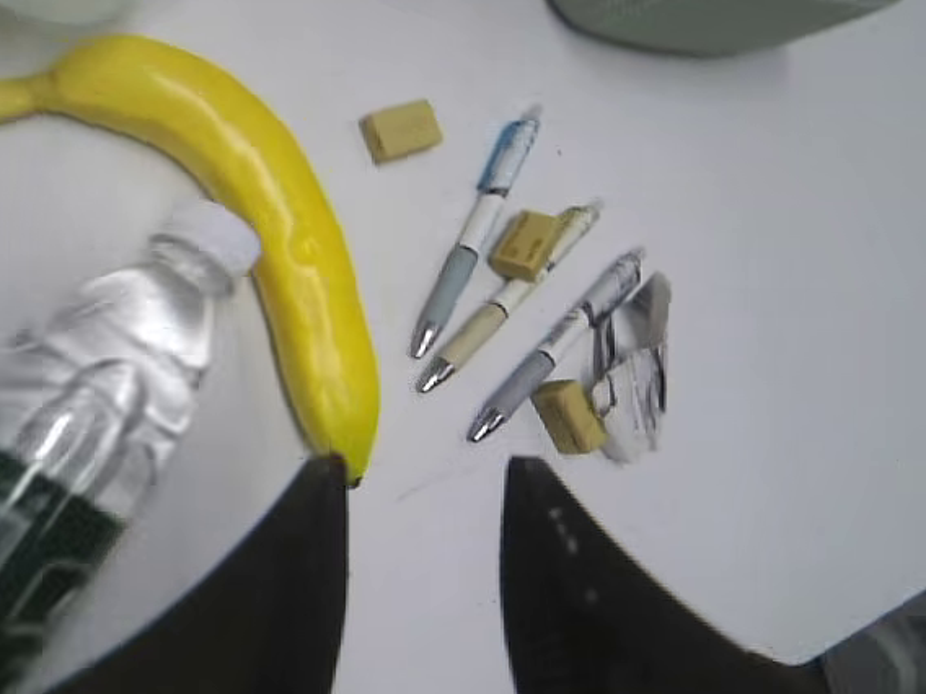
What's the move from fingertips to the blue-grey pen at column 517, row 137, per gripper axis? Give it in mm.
50 right / 7 up / 305 forward
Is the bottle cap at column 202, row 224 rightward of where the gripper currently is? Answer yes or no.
No.
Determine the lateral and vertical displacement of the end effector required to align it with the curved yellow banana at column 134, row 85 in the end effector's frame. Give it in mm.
99 left / 44 up
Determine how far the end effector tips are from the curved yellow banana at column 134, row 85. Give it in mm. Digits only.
218
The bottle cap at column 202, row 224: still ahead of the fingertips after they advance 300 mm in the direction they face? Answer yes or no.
No.
